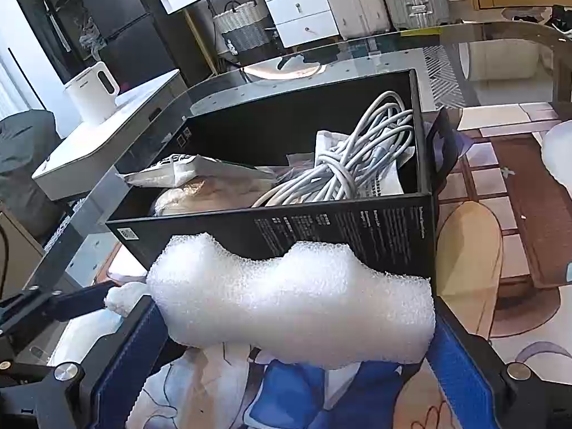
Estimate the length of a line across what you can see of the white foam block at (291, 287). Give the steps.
Actual span: about 4.0 cm
Edges: (285, 362), (295, 243)
Span in the image = sqrt((295 - 285)^2 + (362 - 243)^2) = 119 px
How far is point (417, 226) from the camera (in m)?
0.127
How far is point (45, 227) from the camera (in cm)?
145.8
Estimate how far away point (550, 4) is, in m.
1.486
